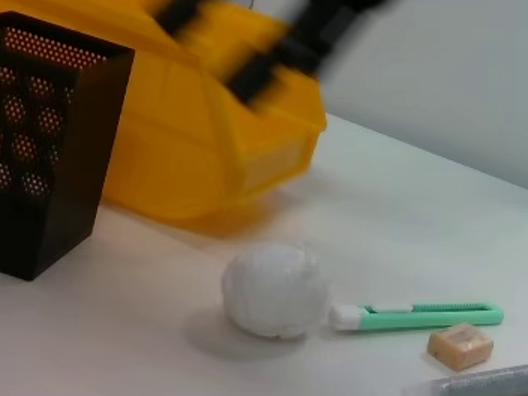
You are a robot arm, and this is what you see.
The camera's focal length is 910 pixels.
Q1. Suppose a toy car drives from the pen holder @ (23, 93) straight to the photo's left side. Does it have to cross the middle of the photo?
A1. No.

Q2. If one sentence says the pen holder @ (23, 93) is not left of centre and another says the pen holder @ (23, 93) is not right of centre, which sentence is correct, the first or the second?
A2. The second.

